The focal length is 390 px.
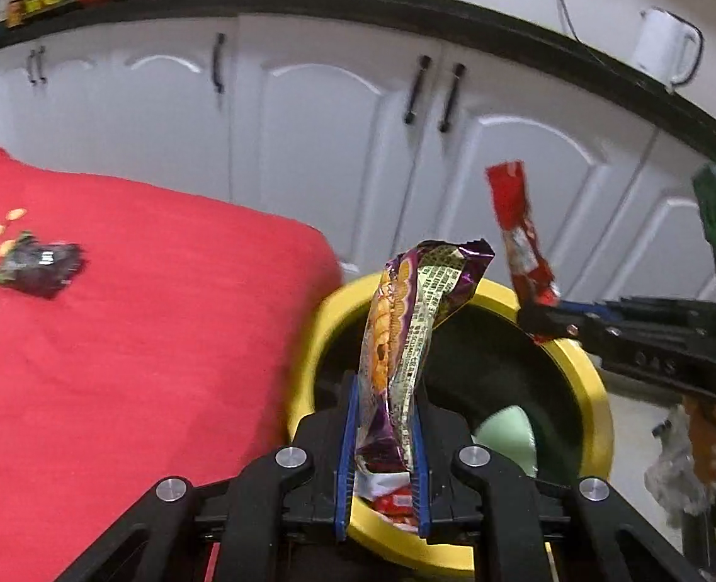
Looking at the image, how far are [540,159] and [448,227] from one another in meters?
0.227

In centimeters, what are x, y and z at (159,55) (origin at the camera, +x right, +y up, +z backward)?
(-43.9, 50.9, -65.0)

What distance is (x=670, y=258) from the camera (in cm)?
60.4

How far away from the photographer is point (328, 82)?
617 mm

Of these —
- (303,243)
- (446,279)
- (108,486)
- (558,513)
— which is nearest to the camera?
(558,513)

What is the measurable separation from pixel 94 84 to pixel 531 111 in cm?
102.2

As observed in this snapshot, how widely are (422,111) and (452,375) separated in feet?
1.440

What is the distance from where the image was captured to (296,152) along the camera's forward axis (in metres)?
0.730

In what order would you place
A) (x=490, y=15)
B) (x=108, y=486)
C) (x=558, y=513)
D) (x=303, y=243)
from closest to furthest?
(x=558, y=513), (x=108, y=486), (x=303, y=243), (x=490, y=15)

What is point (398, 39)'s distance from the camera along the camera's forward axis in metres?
0.534

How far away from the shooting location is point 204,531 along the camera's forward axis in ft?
0.211

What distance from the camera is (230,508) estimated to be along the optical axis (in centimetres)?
6.3

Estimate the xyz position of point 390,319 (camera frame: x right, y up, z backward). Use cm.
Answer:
(0.9, -0.8, -10.6)

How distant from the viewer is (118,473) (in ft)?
0.464

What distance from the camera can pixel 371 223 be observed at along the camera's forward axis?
791 millimetres

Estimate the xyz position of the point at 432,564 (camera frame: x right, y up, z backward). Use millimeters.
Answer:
(40, -157, -179)

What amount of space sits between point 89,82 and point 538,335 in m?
1.128

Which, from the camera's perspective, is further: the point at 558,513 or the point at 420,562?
the point at 420,562

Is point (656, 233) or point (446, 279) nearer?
point (446, 279)

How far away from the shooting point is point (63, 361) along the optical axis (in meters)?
0.175

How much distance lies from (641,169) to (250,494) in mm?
742

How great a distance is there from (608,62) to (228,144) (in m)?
1.015

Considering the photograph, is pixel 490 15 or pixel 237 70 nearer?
pixel 237 70
